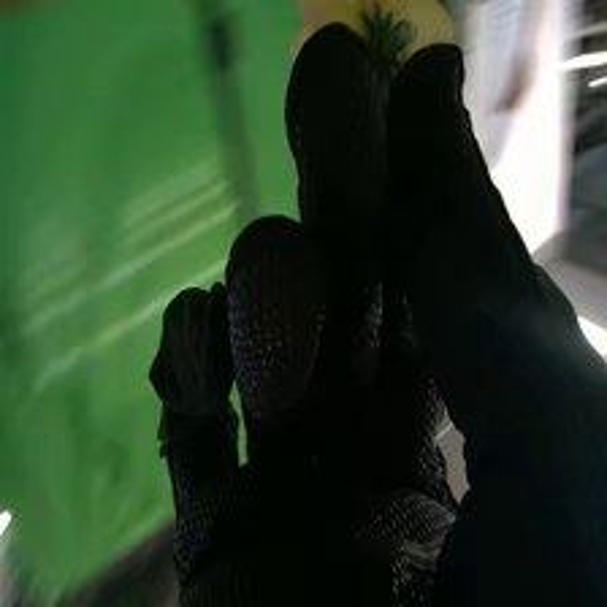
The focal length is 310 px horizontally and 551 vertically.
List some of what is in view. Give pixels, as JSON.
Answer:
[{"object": "yellow flower", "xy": [386, 25]}]

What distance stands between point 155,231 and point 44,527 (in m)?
0.769

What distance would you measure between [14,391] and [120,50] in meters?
0.772

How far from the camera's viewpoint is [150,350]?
1227mm

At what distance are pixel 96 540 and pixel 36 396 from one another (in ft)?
1.349

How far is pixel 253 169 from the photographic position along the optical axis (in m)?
1.199

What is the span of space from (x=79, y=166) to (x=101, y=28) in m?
0.268

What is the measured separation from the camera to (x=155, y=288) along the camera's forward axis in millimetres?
1195

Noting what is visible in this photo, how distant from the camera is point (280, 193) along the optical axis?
4.138ft

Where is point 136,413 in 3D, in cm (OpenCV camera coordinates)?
(-69.5, 25.8, 124.8)

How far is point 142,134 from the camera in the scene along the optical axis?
1.085 metres

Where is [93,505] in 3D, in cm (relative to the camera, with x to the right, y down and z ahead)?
(-86.8, 46.9, 123.7)

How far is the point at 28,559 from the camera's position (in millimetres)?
1157

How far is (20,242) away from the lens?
100.7 centimetres

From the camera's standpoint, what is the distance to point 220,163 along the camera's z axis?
1.186 metres
